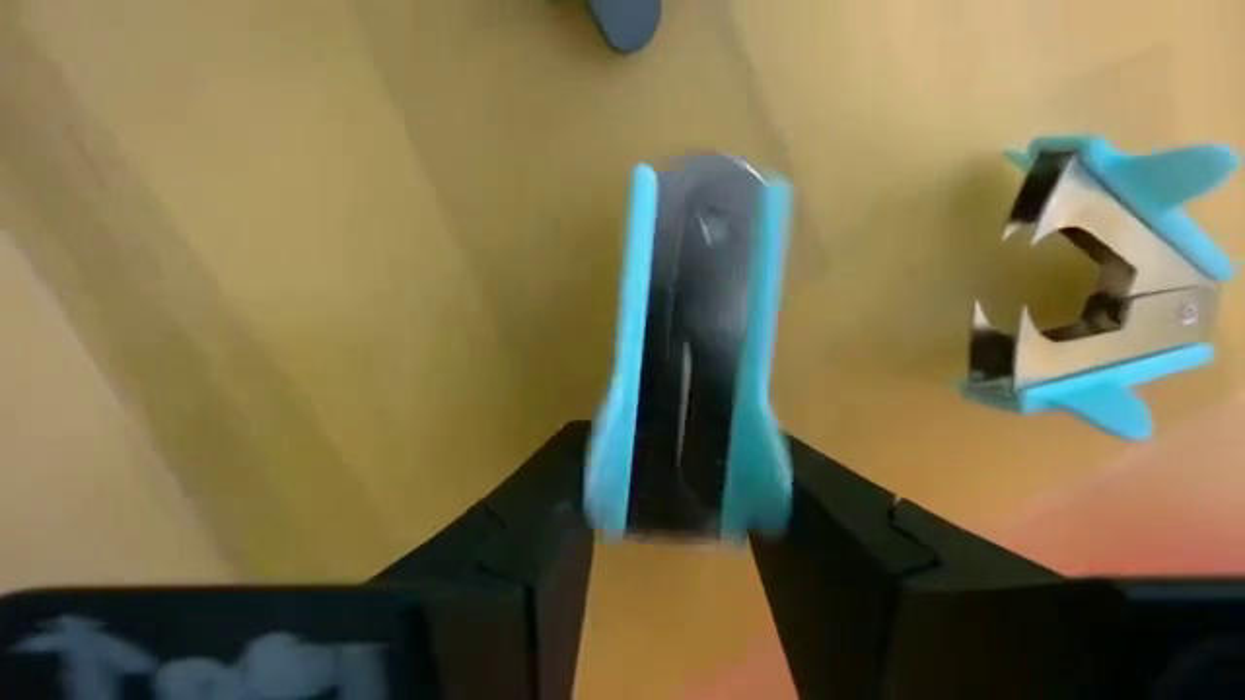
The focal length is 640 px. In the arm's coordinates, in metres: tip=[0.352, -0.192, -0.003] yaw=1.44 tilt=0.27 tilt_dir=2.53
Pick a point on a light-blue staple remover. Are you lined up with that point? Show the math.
Light-blue staple remover: at (685, 350)
Going straight down, the gripper lands at: (680, 457)
Gap right in the image ≈ -0.004 m
Gap up in the image ≈ 0.021 m
Image right, in the arm's axes = (cos(yaw), sin(yaw)) = (cos(1.44), sin(1.44)) = (0.130, 0.991)
Image up, in the arm's axes = (-sin(yaw), cos(yaw)) = (-0.991, 0.130)
Move = gap right · image right + gap up · image up = -0.004 · (0.130, 0.991) + 0.021 · (-0.991, 0.130) = (-0.021, -0.001) m
Goal = tip + move = (0.352, -0.192) + (-0.021, -0.001) = (0.331, -0.193) m
Length of the move = √((-0.021)² + (-0.001)²) = 0.021 m
Lined up (within 0.02 m)? 0.021 ≥ 0.02, so no
